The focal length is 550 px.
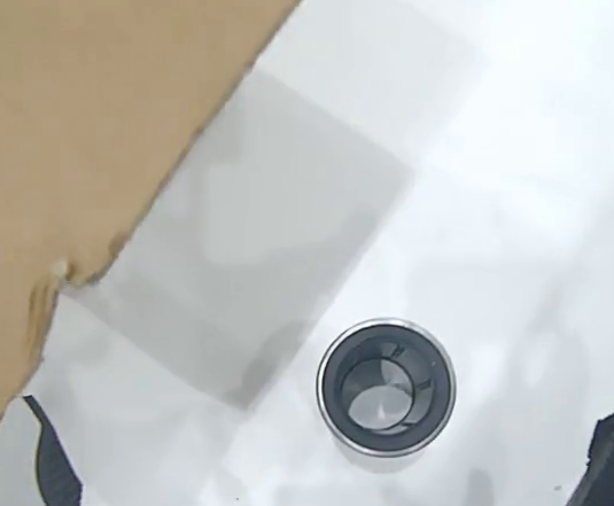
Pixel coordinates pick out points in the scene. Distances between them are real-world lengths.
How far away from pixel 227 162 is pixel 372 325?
5.55 inches

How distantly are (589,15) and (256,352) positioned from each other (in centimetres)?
25.1

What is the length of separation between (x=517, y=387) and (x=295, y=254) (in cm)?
12.8

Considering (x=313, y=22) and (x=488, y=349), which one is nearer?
(x=488, y=349)

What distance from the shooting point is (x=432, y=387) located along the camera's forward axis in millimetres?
197

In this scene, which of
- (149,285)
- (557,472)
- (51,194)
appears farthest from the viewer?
(149,285)

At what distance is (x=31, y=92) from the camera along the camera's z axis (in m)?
0.118

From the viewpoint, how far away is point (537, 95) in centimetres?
29.7

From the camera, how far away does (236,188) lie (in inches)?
11.75

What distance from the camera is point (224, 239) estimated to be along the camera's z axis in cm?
29.1

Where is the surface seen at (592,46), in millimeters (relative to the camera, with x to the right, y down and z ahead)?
(149, -108, 302)

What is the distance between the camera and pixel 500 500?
9.45 inches

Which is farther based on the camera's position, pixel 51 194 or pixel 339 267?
pixel 339 267

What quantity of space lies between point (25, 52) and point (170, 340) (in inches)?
7.08

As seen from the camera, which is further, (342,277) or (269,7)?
(342,277)

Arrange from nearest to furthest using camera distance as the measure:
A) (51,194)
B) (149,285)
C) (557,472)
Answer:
(51,194), (557,472), (149,285)

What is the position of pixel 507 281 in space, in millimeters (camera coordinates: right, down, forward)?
(97, 14, 270)

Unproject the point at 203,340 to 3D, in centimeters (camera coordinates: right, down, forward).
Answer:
(-5.4, 4.4, 27.8)

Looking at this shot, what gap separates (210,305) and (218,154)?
0.263 ft

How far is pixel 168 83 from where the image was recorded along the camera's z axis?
0.381 feet

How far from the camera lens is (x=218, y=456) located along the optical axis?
0.260 metres

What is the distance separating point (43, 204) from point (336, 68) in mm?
228

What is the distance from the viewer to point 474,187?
0.937 ft
